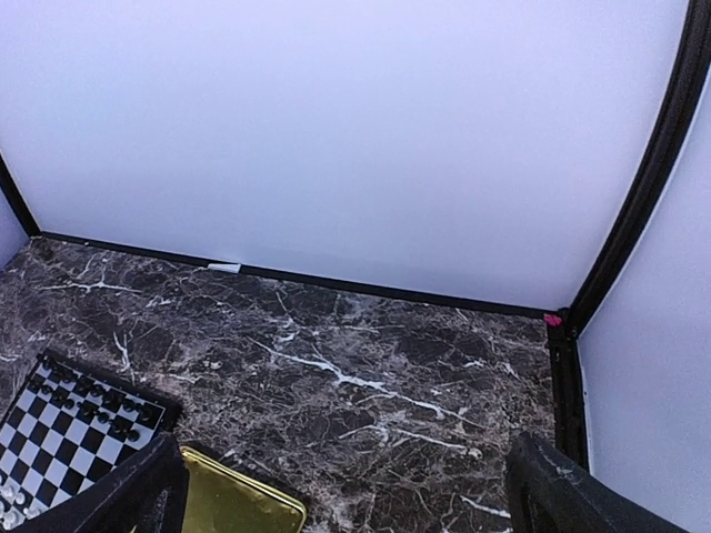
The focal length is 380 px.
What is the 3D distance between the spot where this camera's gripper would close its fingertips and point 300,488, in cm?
33.5

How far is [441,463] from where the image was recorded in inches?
14.97

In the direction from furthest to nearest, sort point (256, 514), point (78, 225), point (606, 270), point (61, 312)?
1. point (78, 225)
2. point (61, 312)
3. point (606, 270)
4. point (256, 514)

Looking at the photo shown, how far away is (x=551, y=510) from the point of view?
0.070 metres

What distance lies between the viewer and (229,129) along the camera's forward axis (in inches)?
18.59

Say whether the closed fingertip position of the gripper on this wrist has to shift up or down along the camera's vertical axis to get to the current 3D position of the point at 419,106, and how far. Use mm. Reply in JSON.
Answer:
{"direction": "up", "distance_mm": 233}

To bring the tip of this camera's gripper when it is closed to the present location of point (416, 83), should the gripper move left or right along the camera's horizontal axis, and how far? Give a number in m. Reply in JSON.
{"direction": "right", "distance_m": 0.077}

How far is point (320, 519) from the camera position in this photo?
341 millimetres

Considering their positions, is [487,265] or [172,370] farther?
[487,265]

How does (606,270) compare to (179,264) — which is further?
(179,264)

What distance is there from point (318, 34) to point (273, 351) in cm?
39.6

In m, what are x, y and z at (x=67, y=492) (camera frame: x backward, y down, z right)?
(-0.320, 0.273, -0.337)

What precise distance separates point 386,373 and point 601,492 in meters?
0.422

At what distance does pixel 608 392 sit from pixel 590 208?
24.2 cm

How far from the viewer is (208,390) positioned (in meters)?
0.454

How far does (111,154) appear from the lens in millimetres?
544

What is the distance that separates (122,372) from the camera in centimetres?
46.8

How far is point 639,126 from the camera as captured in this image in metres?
0.329

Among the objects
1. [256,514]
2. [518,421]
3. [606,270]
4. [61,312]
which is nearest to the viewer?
[256,514]

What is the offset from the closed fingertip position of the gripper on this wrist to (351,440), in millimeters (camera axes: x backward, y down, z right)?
(-313, 146, 7)

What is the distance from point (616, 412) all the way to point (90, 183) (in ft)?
3.002

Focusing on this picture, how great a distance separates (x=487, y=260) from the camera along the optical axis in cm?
51.8

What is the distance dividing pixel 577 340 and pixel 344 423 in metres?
0.378

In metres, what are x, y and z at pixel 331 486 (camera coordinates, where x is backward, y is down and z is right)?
(-0.367, 0.238, -0.015)

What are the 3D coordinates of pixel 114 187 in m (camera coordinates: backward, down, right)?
(-0.593, -0.145, -0.417)

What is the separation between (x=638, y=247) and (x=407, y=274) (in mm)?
341

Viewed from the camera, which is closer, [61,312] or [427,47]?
[427,47]
